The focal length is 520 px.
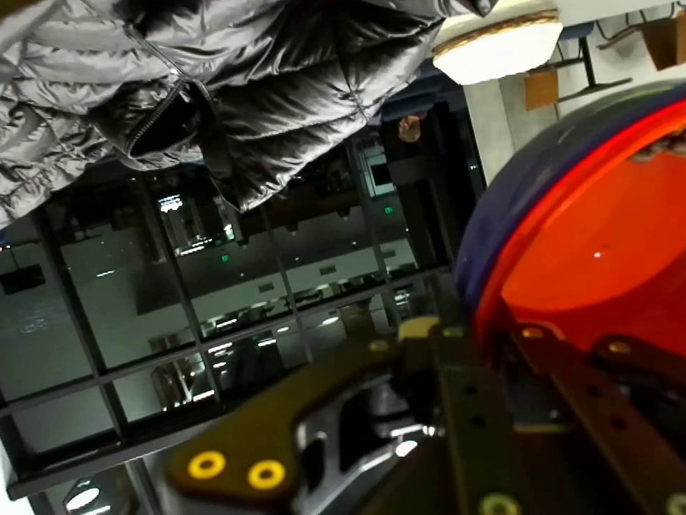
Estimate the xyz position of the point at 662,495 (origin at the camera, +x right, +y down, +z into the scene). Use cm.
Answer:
(4.3, 3.2, 6.9)

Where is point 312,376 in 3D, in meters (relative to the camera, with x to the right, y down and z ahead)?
(-0.006, 0.025, 0.108)

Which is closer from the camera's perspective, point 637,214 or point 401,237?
point 637,214

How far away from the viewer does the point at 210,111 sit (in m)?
0.48

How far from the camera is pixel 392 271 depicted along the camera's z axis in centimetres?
478.4

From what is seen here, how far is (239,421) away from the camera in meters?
0.10

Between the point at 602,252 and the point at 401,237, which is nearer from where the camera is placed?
the point at 602,252

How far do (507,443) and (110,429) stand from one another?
5.20 metres

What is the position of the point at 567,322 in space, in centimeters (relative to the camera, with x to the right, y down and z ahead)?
(9.1, 2.6, 20.9)

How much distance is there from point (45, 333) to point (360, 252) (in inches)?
108.47

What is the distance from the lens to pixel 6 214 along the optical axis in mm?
512

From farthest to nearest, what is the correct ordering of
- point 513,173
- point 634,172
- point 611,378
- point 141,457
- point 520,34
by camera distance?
point 141,457, point 520,34, point 634,172, point 513,173, point 611,378

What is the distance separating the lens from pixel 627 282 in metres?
0.21

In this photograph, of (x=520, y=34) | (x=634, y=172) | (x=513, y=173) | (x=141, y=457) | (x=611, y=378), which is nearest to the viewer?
(x=611, y=378)

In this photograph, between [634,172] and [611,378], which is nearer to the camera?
[611,378]

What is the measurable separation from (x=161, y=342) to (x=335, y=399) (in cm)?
489.1

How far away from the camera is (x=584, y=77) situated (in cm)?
400.5

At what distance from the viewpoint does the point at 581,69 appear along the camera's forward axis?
3996 mm

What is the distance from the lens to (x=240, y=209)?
48.9cm

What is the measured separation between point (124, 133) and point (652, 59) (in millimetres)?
4168

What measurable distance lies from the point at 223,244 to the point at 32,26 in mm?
4566

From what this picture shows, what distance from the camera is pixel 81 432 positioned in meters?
4.61

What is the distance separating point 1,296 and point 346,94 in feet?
16.38
